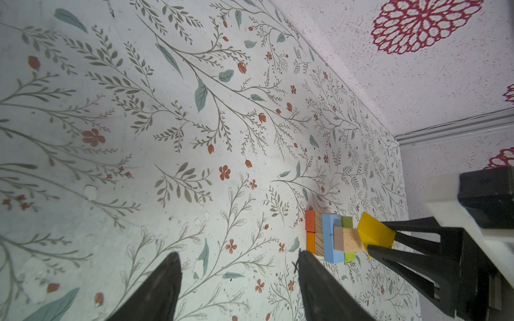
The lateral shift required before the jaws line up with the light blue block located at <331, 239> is 12.7 centimetres right.
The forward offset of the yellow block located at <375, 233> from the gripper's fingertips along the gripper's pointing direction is 9.8 centimetres.
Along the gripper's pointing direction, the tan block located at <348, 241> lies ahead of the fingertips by 10.8 centimetres.
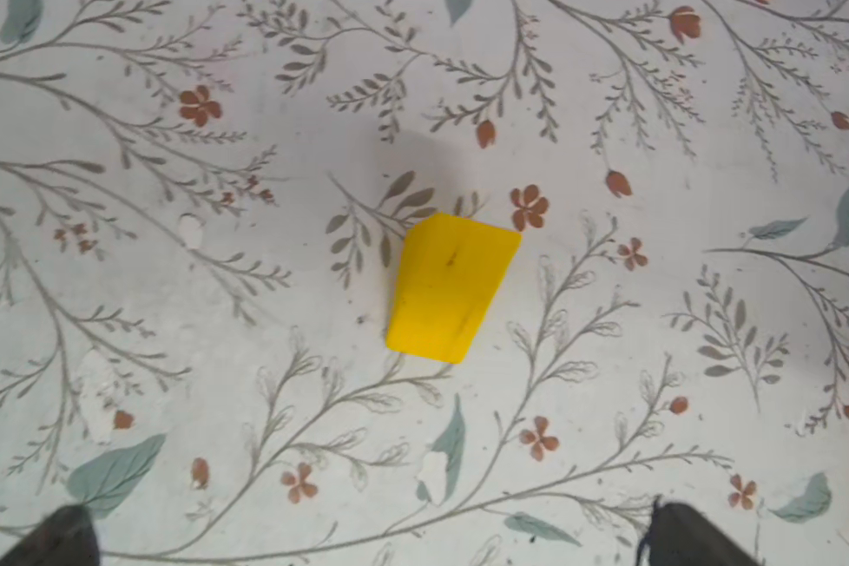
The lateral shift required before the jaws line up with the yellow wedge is 2.6 centimetres right.
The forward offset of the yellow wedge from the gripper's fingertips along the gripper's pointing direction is 9.9 centimetres.
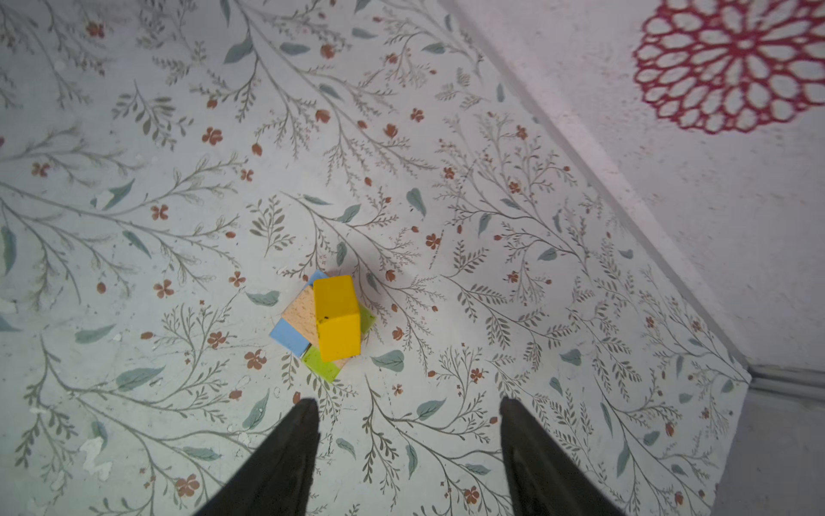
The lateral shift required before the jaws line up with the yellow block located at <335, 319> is 4.8 centimetres left.
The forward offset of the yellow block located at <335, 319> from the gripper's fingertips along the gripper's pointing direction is 9.3 centimetres.
